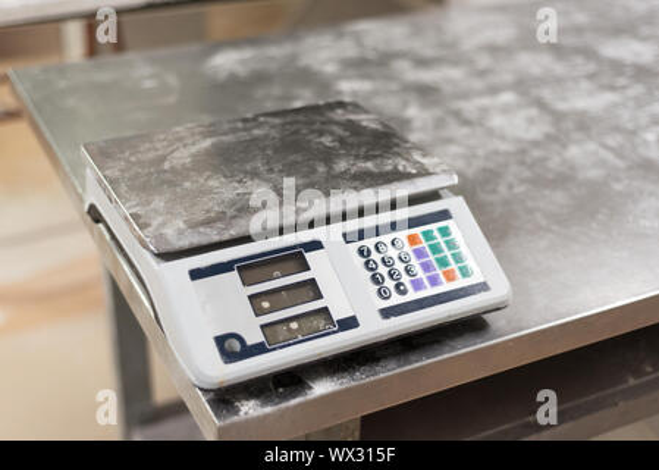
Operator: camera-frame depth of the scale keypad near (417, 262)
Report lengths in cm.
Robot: 113.3 centimeters
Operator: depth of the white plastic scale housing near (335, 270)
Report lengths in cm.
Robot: 111.3 centimeters
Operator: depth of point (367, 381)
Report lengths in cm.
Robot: 109.8 centimeters
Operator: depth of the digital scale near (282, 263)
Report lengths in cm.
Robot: 111.0 centimeters
